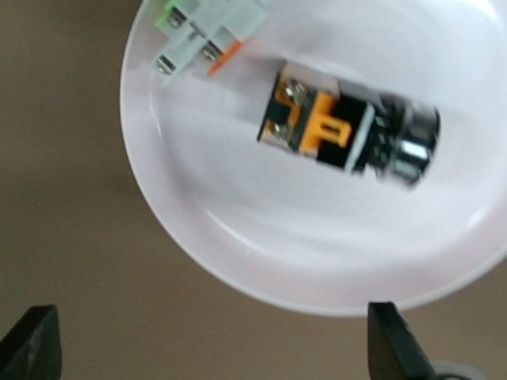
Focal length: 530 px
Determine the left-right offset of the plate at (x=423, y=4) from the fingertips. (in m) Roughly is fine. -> 0.08 meters right.
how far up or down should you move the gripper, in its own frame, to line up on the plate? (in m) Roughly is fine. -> 0.10 meters up.
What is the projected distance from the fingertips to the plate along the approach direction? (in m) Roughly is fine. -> 0.06 meters.
